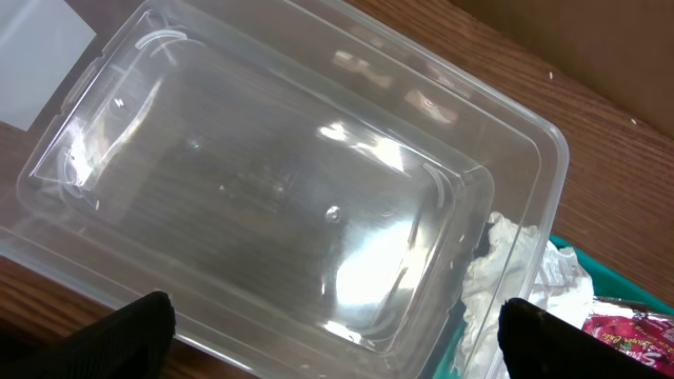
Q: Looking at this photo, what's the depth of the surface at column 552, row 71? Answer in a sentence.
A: The surface at column 552, row 71 sits 324 millimeters from the camera.
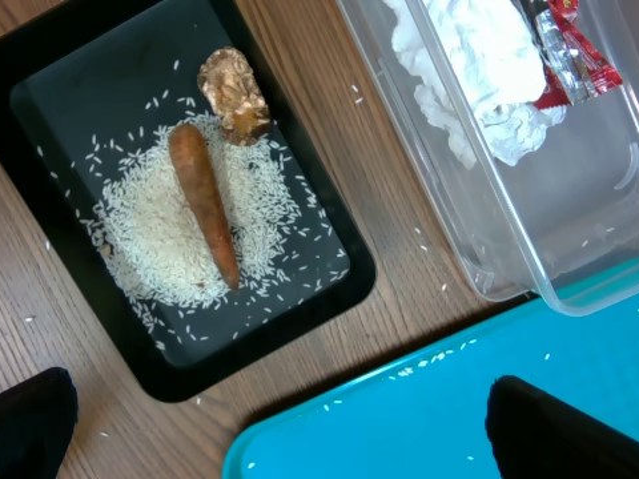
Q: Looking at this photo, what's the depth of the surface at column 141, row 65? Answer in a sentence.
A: The surface at column 141, row 65 sits 304 millimeters from the camera.
